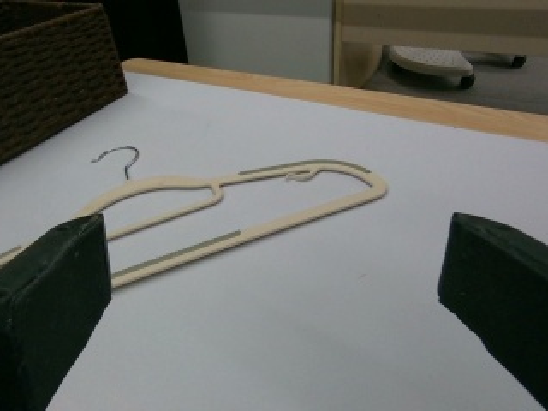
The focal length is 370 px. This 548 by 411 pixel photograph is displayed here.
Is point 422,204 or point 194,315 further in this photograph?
point 422,204

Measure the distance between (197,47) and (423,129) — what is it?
1543 millimetres

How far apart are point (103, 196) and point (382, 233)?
0.252 m

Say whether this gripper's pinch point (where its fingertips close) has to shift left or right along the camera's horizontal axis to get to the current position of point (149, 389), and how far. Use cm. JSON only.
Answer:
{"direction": "left", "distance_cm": 6.9}

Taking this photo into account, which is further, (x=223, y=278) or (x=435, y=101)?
(x=435, y=101)

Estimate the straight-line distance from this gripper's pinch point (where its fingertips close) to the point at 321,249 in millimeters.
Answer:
173

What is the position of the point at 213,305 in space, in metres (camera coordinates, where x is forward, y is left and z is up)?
(0.246, 0.041, -0.067)

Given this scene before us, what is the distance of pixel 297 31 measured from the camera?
1468 millimetres

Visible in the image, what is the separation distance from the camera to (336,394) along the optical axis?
0.200m

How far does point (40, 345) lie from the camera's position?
0.062 metres

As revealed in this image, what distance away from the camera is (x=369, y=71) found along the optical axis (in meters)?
1.832

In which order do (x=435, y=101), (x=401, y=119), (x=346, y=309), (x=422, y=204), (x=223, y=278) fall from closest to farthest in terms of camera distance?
(x=346, y=309) < (x=223, y=278) < (x=422, y=204) < (x=401, y=119) < (x=435, y=101)

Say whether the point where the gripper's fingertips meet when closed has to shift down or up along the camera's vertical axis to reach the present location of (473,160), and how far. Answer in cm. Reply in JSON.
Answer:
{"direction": "up", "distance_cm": 4.7}

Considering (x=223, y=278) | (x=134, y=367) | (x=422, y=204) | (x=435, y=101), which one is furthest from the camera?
(x=435, y=101)

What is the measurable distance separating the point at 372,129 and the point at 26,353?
0.386m

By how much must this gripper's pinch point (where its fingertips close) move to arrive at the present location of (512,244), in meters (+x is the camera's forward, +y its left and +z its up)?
(-0.031, -0.051, -0.002)

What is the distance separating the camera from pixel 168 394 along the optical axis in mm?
203

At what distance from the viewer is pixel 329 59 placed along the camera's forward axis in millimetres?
1484

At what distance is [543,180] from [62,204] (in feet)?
1.385

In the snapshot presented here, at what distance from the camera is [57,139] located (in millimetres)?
441

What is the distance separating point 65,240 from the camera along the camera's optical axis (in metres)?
0.074

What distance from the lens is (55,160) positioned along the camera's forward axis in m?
0.404

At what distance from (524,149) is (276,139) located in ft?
0.748

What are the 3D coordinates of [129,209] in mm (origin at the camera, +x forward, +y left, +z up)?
(329, 132, -4)

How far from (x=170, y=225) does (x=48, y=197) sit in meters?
0.144

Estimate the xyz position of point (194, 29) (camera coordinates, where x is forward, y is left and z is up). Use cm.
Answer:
(164.6, 36.1, 79.2)

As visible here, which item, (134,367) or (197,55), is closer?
(134,367)
